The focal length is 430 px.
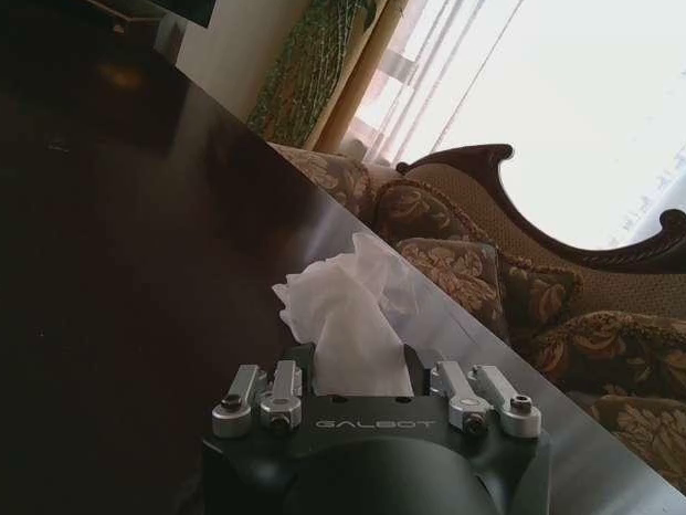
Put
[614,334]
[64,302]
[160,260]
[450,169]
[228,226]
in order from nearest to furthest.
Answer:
[64,302]
[160,260]
[228,226]
[614,334]
[450,169]

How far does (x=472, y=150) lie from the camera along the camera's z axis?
5.243ft

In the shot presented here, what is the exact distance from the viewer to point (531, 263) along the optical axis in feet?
4.259

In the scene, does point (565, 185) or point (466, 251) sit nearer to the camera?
point (466, 251)

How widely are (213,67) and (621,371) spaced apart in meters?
2.414

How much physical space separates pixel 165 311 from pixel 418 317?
17.6cm

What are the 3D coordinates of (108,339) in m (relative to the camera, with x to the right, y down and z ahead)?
(-0.095, 0.033, 0.173)

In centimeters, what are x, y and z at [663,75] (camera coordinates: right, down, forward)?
(125.6, -71.4, 169.0)

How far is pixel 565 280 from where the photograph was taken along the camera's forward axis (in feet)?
4.115

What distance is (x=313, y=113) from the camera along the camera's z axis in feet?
6.436

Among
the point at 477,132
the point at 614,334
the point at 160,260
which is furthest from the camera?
the point at 477,132

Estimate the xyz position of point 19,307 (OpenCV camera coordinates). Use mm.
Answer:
(-126, 20, 166)

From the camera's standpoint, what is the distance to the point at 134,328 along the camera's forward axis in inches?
7.23

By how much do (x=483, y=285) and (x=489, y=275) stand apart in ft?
0.202

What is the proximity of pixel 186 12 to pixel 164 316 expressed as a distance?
2230 mm

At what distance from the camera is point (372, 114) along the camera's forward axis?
2.577 m

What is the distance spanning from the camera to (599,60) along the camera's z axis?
1.816 meters

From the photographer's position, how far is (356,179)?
144.1cm

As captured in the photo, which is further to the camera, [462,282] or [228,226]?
[462,282]

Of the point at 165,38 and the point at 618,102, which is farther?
the point at 165,38

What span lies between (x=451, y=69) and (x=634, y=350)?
5.486ft

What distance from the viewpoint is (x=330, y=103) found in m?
2.496

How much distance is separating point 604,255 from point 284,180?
127.4 centimetres
